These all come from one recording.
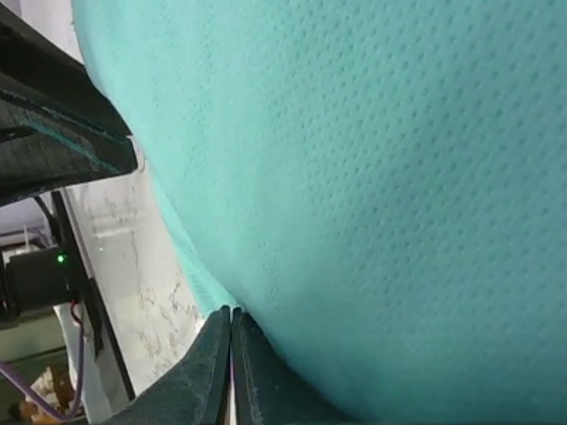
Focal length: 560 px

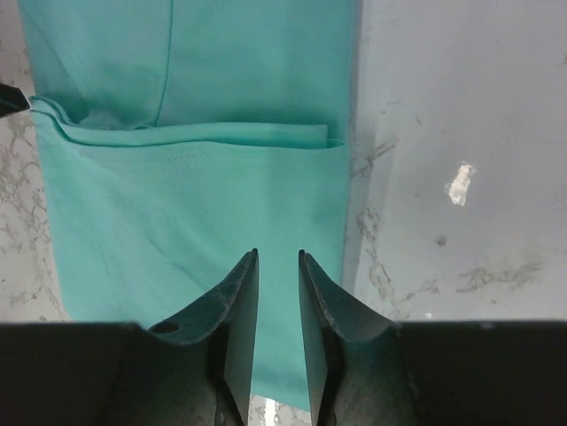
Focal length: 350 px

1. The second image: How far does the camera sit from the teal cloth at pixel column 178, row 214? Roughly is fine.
22 centimeters
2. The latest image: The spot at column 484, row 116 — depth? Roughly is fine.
16 centimeters
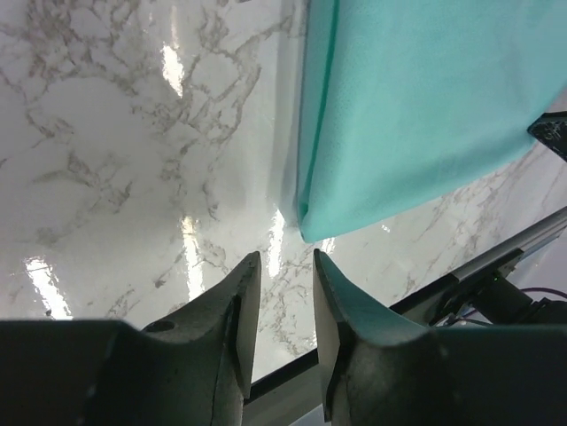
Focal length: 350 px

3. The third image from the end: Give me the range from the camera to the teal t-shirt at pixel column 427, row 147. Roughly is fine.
8 centimeters
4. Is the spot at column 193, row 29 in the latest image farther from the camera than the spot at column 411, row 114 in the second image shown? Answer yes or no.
No
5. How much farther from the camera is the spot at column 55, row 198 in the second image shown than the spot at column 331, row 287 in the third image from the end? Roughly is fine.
16 centimeters
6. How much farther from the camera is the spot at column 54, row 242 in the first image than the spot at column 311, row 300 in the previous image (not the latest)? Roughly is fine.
50 centimeters
